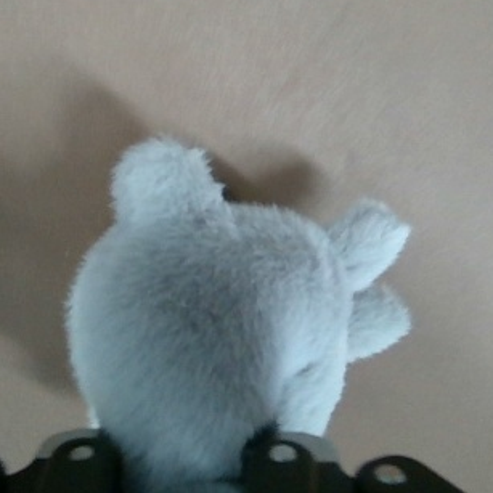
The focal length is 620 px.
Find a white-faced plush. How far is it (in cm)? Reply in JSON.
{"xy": [219, 315], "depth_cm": 12.9}
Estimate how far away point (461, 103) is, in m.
0.203
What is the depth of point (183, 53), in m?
0.174
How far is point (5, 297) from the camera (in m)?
0.185
